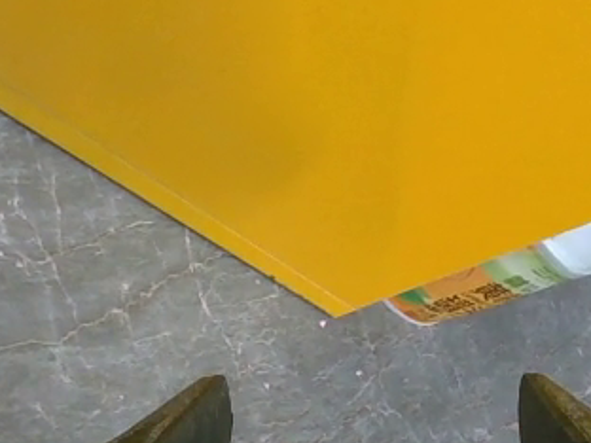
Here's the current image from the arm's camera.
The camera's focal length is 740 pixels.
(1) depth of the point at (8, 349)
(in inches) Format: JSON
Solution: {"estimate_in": 8.3}
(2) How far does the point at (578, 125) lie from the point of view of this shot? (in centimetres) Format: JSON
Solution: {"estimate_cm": 19.1}
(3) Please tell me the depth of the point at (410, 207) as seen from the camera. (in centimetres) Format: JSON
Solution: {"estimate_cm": 23.2}
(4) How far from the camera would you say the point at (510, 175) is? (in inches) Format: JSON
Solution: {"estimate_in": 8.3}
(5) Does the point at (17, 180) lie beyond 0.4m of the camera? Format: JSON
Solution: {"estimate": false}
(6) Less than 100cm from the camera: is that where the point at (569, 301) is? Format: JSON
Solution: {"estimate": true}
